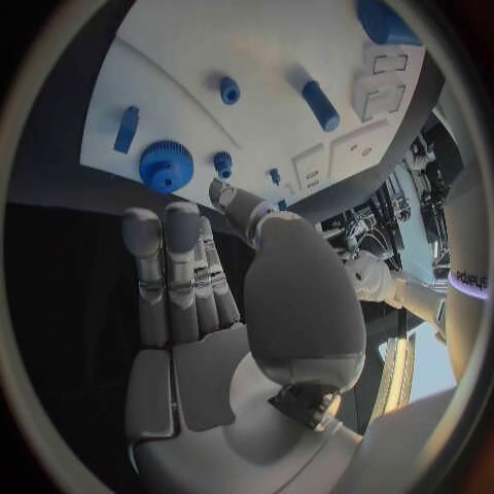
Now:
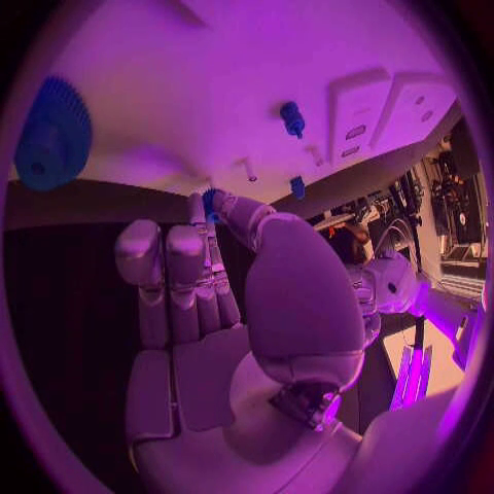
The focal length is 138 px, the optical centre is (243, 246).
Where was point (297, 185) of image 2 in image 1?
[282, 206]
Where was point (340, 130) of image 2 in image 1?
[301, 175]
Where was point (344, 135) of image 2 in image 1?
[305, 177]
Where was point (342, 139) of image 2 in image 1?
[304, 179]
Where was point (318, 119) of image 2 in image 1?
[289, 172]
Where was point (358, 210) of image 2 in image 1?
[347, 225]
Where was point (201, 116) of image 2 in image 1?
[235, 176]
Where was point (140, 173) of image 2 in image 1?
[198, 196]
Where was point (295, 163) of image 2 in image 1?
[279, 193]
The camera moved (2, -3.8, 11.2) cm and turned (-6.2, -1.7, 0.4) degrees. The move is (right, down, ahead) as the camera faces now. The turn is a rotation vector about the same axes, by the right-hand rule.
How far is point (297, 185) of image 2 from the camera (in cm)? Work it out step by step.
In image 1: (282, 206)
Lens distortion: too large to triangulate
Depth ≈ 18.4 cm
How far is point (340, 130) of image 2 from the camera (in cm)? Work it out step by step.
In image 1: (301, 175)
Lens distortion: too large to triangulate
Depth ≈ 9.1 cm
